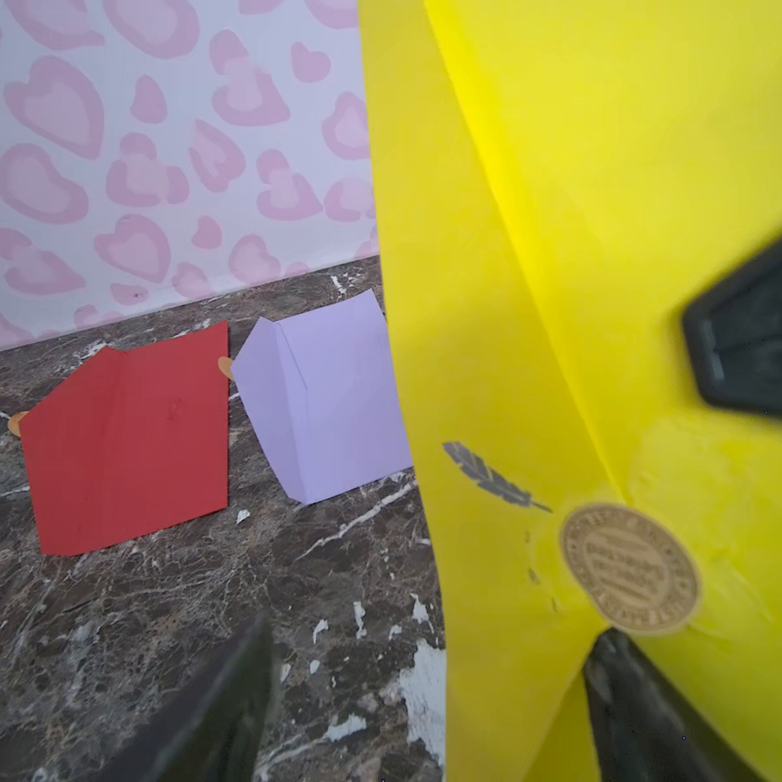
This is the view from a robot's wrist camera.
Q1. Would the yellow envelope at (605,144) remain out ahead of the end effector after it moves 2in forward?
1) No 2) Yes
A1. 1)

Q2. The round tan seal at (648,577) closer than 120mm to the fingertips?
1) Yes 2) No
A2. 1)

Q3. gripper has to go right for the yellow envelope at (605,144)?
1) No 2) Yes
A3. 2)

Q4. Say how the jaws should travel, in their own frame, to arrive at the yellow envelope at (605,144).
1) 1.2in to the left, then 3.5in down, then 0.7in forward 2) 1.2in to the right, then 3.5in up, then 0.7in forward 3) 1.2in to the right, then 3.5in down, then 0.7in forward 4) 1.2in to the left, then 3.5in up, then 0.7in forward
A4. 2)

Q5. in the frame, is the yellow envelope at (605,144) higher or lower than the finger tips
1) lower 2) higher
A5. 2)

